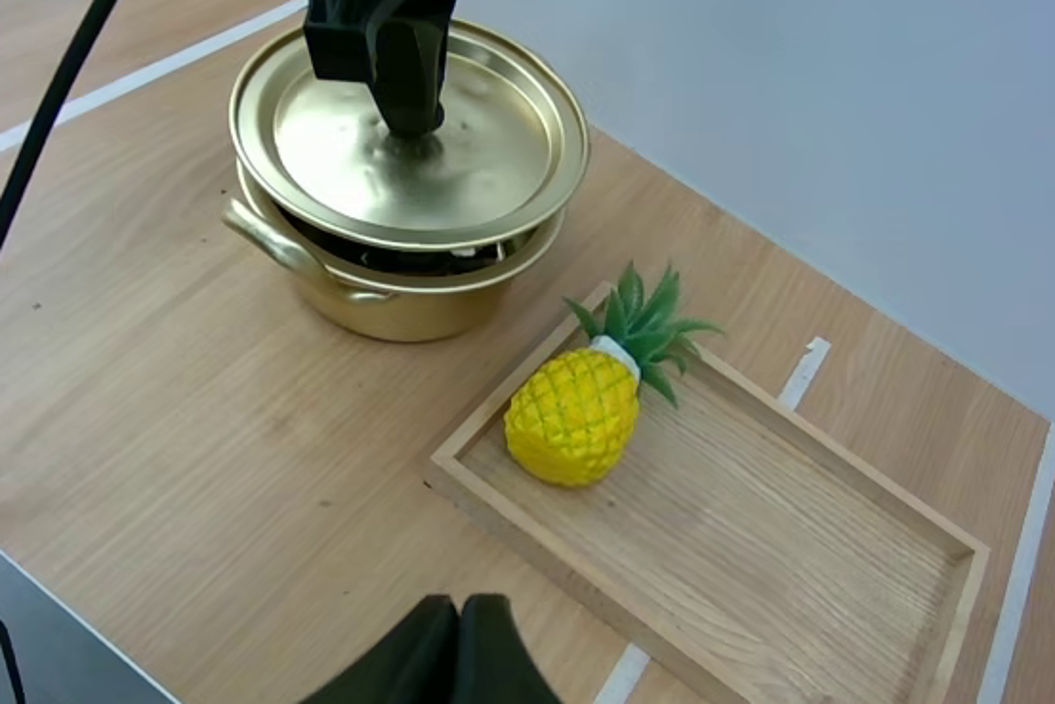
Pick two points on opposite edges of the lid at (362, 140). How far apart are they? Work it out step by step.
Real size: about 17.1 cm
Opposite edges: (237, 148), (586, 127)
Size in the image = sqrt((586 - 237)^2 + (148 - 127)^2) = 350 px
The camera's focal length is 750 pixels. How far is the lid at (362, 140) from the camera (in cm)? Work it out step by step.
Depth = focal length * real size / size in the image = 750 * 17.1 / 350 = 36.6 cm
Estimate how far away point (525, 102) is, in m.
0.40
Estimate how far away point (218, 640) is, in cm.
31.0
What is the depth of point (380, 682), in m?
0.08
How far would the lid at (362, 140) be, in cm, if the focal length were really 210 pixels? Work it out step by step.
Depth = focal length * real size / size in the image = 210 * 17.1 / 350 = 10.3 cm
